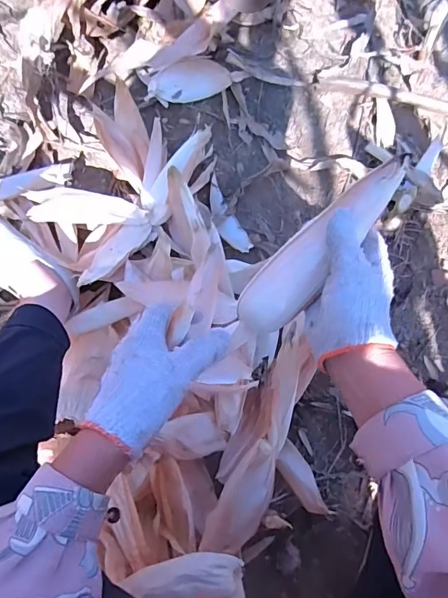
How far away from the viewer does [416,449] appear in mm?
310

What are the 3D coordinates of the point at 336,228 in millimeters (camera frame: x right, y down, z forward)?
(94, -58, 371)

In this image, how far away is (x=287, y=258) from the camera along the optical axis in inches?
15.99

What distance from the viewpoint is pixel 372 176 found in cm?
38.2

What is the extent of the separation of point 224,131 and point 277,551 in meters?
0.77

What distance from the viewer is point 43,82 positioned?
923 millimetres

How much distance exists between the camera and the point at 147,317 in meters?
0.40

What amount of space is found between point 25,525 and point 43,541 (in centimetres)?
1.7

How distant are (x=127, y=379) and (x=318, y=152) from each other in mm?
702

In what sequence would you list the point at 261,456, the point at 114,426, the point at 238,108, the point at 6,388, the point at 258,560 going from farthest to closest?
1. the point at 238,108
2. the point at 258,560
3. the point at 261,456
4. the point at 6,388
5. the point at 114,426

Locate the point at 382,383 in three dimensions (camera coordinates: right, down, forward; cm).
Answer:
(11.8, 6.3, 33.3)

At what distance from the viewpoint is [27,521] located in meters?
0.32

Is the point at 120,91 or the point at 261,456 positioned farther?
the point at 120,91

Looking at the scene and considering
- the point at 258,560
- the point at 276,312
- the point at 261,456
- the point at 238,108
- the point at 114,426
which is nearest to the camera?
the point at 114,426

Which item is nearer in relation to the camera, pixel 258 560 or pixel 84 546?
pixel 84 546

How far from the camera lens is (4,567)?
0.30 metres

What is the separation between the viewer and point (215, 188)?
0.87m

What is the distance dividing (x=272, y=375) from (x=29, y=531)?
43.4 cm

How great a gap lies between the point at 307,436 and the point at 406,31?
883mm

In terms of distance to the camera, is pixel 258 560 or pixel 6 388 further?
pixel 258 560

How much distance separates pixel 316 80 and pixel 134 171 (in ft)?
1.47

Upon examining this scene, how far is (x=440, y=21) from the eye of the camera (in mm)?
876

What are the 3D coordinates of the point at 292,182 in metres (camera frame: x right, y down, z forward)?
(0.135, -0.229, 0.876)
